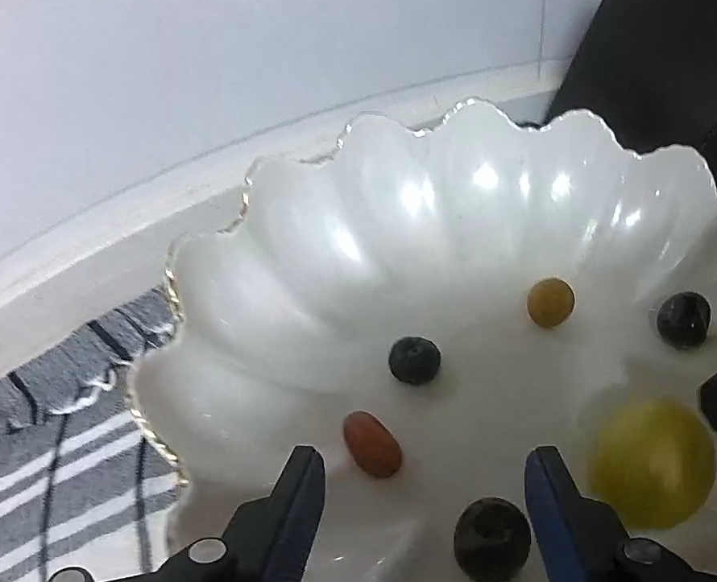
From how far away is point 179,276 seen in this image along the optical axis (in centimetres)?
18.8

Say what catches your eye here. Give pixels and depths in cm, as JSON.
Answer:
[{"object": "blue berry", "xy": [415, 361], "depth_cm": 20.5}, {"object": "bowl", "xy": [286, 284], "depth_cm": 23.0}, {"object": "dark grape", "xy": [491, 542], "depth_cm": 12.8}, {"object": "dark berry", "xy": [685, 319], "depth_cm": 19.0}, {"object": "green fruit", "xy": [654, 461], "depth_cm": 13.1}]

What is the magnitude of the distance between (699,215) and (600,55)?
4.82 inches

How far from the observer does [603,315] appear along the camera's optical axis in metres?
0.218

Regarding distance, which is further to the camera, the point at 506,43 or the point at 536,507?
the point at 506,43

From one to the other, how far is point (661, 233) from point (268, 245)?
19.8cm

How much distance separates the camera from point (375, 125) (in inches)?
9.92

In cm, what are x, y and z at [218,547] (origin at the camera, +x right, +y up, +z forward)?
(-2.6, -4.4, 7.7)

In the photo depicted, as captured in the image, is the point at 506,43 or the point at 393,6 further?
the point at 506,43

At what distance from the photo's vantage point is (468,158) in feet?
0.848

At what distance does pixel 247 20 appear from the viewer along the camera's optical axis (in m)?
0.234

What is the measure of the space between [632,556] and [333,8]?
28.4 centimetres

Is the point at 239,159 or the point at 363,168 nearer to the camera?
the point at 363,168

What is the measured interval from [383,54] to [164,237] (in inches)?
6.70

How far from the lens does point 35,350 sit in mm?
257

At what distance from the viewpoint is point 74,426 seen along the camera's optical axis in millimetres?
225

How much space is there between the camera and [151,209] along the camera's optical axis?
0.874 ft

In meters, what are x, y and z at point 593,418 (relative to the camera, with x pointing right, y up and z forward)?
(0.098, -0.053, 0.186)
